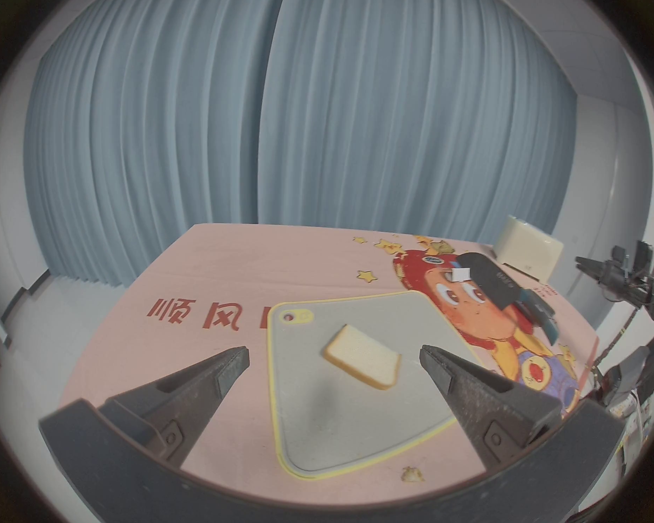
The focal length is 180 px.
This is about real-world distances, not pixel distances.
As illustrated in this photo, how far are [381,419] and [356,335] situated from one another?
0.094 metres

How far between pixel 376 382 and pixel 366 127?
1.017 meters

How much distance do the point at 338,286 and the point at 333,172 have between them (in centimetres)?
78.1

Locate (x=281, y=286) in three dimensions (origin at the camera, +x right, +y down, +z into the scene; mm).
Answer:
(-72, 40, 283)

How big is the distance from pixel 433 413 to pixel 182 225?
4.224 feet

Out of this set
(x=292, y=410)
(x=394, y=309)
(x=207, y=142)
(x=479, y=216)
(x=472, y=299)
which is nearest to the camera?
(x=292, y=410)

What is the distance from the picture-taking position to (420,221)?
43.18 inches

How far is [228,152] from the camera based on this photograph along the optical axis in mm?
746

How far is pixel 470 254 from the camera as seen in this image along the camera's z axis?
35.9 centimetres

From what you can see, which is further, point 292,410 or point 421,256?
point 421,256

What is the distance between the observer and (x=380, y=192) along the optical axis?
96.1cm

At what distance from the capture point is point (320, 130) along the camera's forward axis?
793 mm

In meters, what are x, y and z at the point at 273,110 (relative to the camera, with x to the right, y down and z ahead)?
(-0.247, -0.693, 0.674)

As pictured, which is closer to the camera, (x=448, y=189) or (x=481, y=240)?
(x=448, y=189)

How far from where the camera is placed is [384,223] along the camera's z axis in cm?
106.7

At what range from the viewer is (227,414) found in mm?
121

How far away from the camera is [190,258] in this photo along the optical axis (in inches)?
12.37

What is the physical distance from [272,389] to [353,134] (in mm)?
1006

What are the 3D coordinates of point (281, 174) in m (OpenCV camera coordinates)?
(-0.233, -0.443, 0.870)

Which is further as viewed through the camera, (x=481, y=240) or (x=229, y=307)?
(x=481, y=240)

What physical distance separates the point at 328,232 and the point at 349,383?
1.266 ft

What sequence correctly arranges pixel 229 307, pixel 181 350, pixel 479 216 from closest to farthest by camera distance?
pixel 181 350 → pixel 229 307 → pixel 479 216

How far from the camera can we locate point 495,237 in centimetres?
124.7
